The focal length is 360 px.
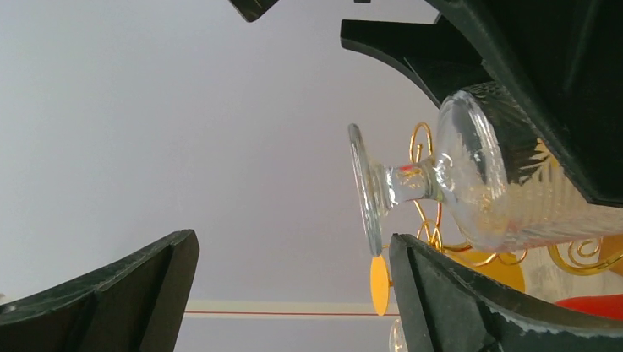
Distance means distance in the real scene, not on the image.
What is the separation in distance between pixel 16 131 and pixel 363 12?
74.1 cm

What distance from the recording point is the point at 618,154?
105 mm

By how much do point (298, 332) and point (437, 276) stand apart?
0.660 m

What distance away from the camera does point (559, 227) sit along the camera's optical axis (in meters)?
0.130

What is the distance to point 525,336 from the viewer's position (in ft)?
0.216

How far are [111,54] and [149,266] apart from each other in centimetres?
74.7

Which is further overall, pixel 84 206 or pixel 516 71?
pixel 84 206

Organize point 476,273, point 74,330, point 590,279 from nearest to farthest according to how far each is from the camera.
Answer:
point 74,330, point 476,273, point 590,279

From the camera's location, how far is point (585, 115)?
10.4 cm

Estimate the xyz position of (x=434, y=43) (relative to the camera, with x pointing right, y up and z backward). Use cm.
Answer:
(6.2, 6.6, -18.2)

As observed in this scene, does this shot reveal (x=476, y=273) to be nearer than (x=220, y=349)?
Yes

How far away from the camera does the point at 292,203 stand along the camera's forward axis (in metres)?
0.743

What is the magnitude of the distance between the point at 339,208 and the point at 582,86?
657mm

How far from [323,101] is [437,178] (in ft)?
2.136

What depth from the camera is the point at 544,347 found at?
0.197 feet

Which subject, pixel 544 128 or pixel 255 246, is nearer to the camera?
pixel 544 128

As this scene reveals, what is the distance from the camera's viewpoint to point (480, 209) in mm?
134

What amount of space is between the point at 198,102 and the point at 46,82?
28.4cm

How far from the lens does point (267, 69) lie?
2.526 ft

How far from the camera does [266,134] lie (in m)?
0.756

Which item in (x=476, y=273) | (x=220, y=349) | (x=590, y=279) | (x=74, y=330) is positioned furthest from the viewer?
(x=220, y=349)

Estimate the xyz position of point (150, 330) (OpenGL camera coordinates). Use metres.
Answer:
(-0.051, -0.049, -0.114)

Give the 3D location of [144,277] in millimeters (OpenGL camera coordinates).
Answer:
(-52, -31, -110)
